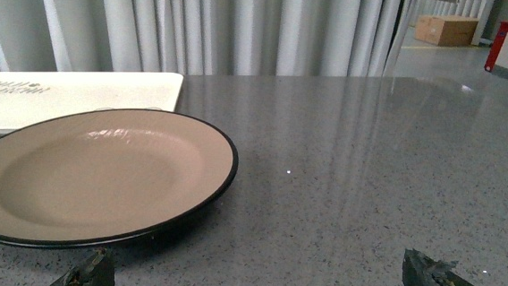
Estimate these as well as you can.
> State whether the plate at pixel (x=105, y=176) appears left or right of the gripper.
left
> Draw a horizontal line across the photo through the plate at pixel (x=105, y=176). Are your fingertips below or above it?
below
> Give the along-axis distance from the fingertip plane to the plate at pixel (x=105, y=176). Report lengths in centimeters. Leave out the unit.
20.7
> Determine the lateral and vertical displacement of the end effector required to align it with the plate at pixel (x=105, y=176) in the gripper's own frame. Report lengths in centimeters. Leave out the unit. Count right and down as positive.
(-11.5, 9.0)
